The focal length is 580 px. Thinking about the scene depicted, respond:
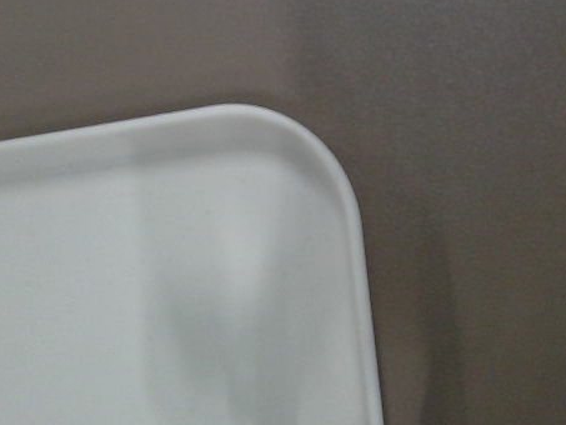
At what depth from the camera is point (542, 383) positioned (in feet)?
0.471

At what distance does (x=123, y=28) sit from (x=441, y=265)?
0.116 m

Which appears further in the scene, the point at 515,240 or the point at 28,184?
the point at 28,184

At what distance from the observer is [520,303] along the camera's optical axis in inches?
5.69

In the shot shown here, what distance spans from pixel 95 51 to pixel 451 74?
0.350ft

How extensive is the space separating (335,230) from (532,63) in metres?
0.065

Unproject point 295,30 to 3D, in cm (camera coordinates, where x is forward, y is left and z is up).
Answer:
(15.9, -0.3, 5.1)

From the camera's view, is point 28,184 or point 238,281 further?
point 28,184

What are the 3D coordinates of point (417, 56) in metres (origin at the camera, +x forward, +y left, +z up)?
(0.150, -0.035, 0.041)

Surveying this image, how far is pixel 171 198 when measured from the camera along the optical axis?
0.168 meters

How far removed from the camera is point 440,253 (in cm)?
15.0

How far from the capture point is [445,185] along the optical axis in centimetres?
14.9

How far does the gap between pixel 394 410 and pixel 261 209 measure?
64 mm

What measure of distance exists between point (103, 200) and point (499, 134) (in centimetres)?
11.4

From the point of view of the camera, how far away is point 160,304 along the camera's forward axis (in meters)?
0.171

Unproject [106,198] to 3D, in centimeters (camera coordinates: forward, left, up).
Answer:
(17.5, 5.3, 0.4)

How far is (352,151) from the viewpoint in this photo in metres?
0.156

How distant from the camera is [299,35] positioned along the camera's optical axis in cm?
15.9

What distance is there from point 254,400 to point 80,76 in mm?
111

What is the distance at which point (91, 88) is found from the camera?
17.9 centimetres
